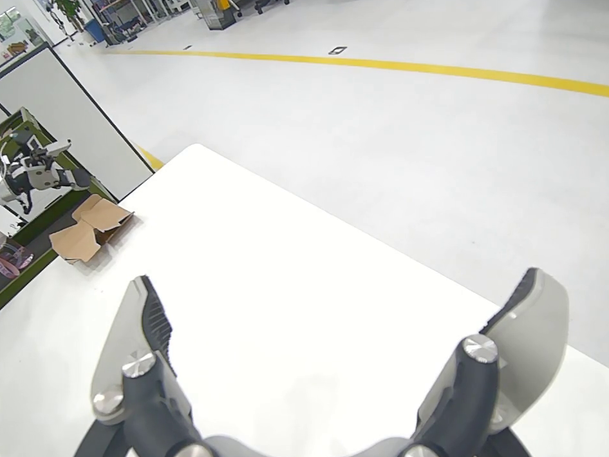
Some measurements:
In terms of distance to the camera, which is greater: the brown carton located at 98,218 or the pink bottle located at 4,254? -> The pink bottle is more distant.
Quick check: width of the brown carton located at 98,218 in cm? -> Looks like 13.8 cm.
